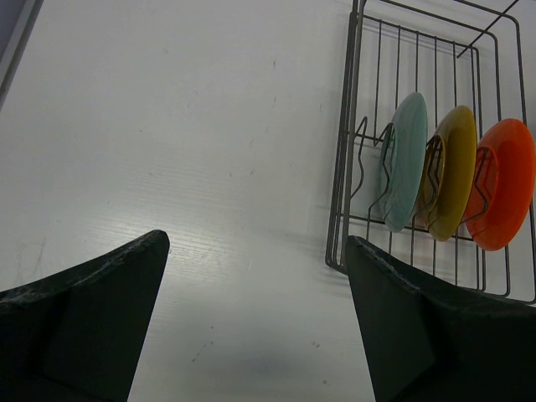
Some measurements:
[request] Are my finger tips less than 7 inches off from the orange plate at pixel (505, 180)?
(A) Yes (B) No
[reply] (B)
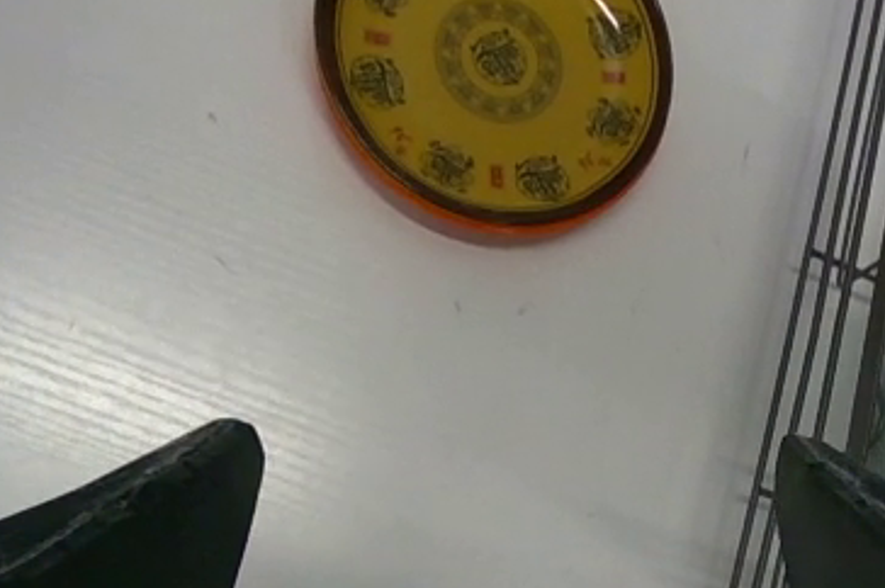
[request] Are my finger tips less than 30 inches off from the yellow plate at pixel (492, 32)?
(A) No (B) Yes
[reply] (B)
